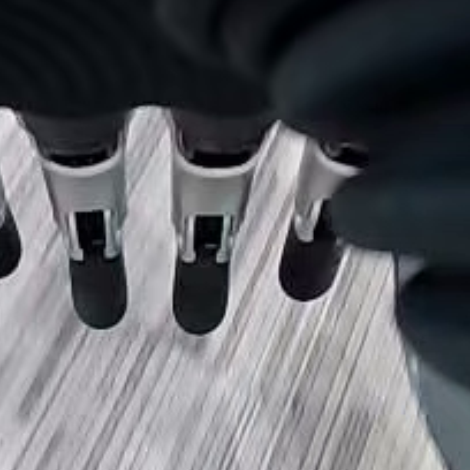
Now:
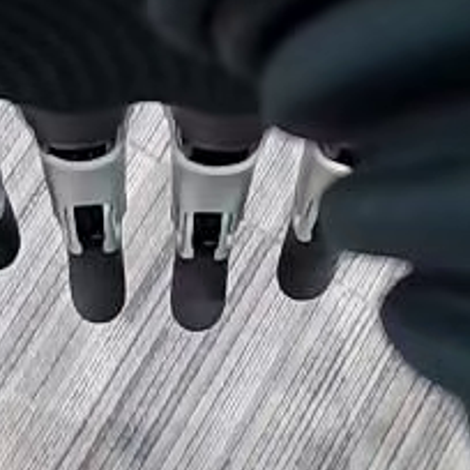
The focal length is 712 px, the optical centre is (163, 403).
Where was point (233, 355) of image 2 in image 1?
[133, 452]
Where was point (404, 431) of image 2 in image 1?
out of view
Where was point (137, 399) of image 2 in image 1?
out of view
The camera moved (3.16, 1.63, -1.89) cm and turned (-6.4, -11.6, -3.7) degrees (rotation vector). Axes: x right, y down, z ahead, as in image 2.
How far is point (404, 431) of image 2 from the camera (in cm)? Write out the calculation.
Same point in image 1: out of view, so can't triangulate
Estimated depth ≈ 58.5 cm
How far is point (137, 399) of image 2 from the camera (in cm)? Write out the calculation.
Same point in image 1: out of view, so can't triangulate
Estimated depth ≈ 54.8 cm
